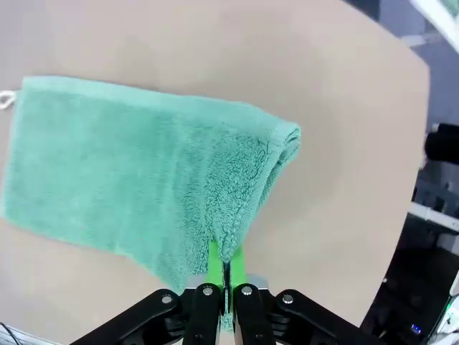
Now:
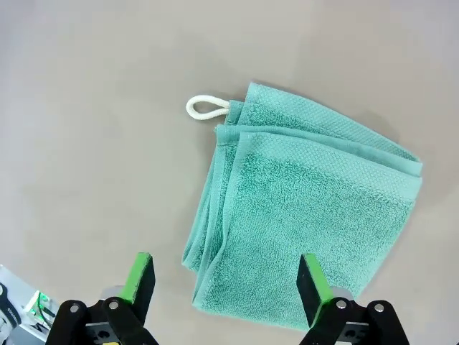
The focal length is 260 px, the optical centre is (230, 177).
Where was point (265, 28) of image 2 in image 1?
[34, 43]
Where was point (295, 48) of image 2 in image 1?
[49, 48]
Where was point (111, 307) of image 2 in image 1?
on the gripper
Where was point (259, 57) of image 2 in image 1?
[30, 61]
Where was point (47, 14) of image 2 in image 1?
out of view
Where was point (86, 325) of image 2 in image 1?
on the gripper
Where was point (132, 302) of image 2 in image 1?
on the gripper
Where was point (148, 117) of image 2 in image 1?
out of view
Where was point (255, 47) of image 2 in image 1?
[28, 56]
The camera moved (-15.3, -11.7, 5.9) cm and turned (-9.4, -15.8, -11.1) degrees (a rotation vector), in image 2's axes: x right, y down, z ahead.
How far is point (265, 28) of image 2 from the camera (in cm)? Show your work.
Match in image 1: (34, 43)
Lens distortion: too large to triangulate
Depth by eye ≈ 16.2 cm
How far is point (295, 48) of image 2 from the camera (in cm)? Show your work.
Match in image 1: (49, 48)
Lens distortion: too large to triangulate
Depth by eye ≈ 16.6 cm
